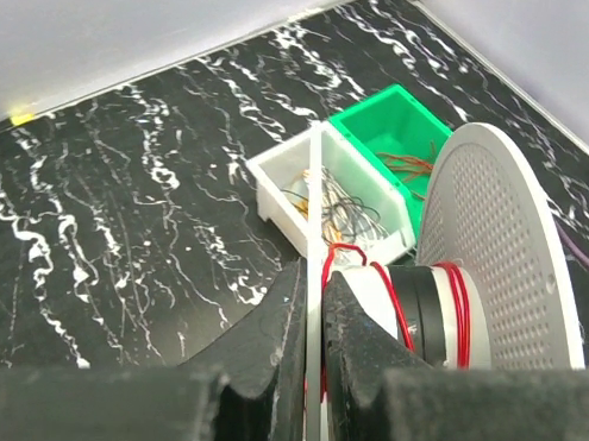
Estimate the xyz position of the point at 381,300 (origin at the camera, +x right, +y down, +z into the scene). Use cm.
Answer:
(3.2, 2.9, 18.6)

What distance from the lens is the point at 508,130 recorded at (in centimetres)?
74.9

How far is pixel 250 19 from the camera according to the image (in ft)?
2.698

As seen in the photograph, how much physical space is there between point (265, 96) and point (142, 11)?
20.3 cm

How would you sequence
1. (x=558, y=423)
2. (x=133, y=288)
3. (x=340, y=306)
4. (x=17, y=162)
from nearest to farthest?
(x=558, y=423) < (x=340, y=306) < (x=133, y=288) < (x=17, y=162)

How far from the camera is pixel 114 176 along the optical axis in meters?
0.664

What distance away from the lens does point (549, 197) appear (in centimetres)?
68.7

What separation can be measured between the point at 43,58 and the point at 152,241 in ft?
0.962

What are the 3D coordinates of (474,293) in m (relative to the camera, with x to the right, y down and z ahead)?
(0.066, 0.026, 0.185)

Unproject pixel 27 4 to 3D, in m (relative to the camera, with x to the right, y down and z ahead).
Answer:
(-0.317, -0.258, 0.624)

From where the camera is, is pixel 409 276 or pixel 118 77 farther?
pixel 118 77

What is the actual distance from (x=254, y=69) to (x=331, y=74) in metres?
0.118

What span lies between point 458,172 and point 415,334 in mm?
69

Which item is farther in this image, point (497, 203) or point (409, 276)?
point (409, 276)

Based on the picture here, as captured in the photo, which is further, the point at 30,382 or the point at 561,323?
the point at 561,323

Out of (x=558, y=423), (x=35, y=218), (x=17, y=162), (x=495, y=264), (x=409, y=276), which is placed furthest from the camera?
(x=17, y=162)

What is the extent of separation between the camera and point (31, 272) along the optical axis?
58.8cm

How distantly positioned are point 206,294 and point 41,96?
0.377 meters

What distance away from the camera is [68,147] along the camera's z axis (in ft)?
2.248

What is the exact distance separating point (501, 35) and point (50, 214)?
0.727 metres

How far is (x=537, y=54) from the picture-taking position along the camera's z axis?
78.1cm

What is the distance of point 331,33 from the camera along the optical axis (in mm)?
840

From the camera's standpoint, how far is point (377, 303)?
0.185 metres
